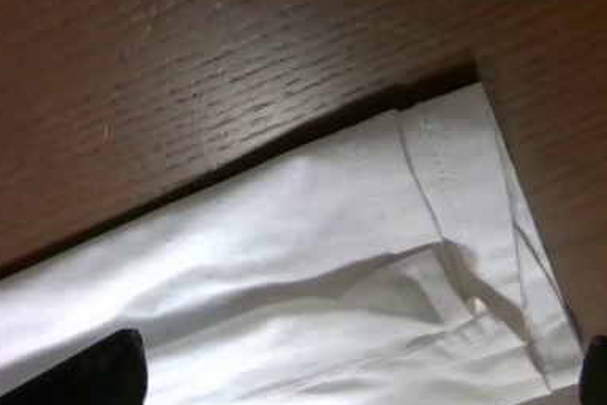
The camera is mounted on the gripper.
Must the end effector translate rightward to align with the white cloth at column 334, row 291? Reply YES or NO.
NO
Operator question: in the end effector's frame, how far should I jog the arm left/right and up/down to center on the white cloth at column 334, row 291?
left 0.5 in, then down 1.8 in
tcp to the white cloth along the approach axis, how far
3.5 in
